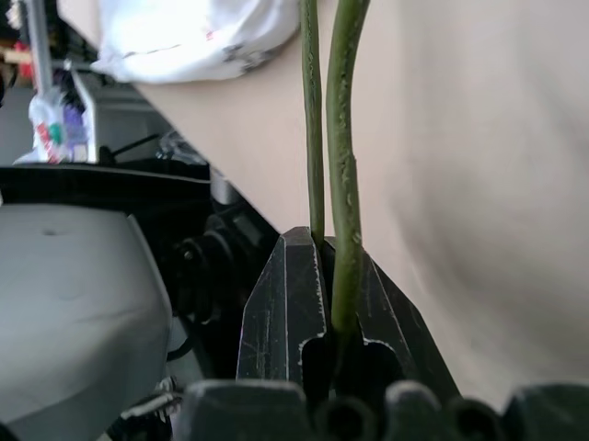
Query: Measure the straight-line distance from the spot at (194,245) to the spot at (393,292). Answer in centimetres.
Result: 26.4 cm.
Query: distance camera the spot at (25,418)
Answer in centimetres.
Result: 18.6 cm.
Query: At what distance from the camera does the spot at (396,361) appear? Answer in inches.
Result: 2.2 in.
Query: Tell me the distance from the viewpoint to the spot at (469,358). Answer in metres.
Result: 0.108 m.
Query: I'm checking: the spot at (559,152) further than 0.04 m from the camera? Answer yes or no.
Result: Yes.
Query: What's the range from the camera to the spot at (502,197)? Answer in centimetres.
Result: 9.5 cm.
